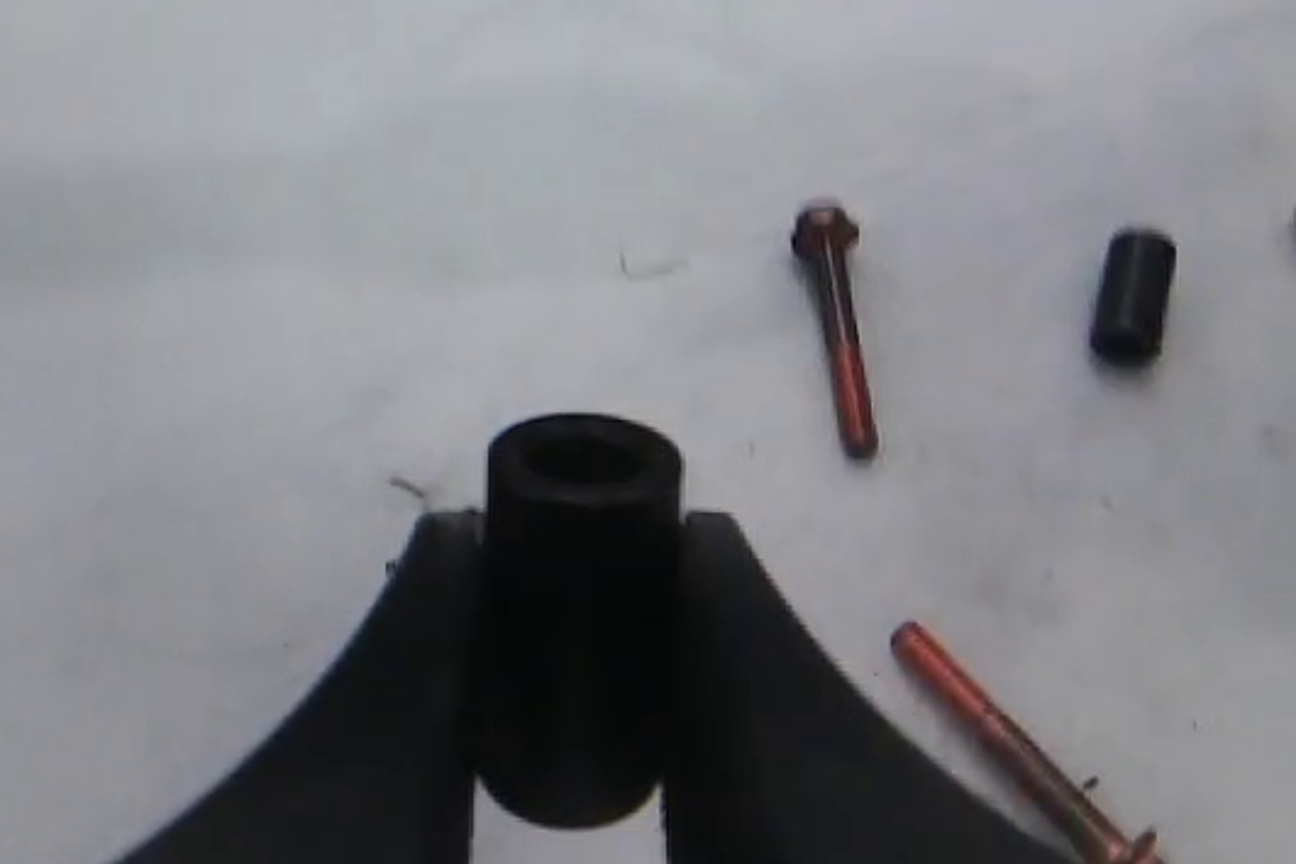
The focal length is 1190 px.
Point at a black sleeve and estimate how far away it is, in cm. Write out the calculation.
Position in the image: (579, 621)
Edge pixels: (563, 829), (590, 412)
Apparent span = √((590 − 563)² + (829 − 412)²) = 418 px
Real span ≈ 3.8 cm
Depth = focal length × real span / apparent span = 1190 × 3.8 / 418 = 10.8 cm
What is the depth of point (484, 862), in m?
0.28
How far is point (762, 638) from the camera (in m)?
0.09
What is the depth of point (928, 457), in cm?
31.9
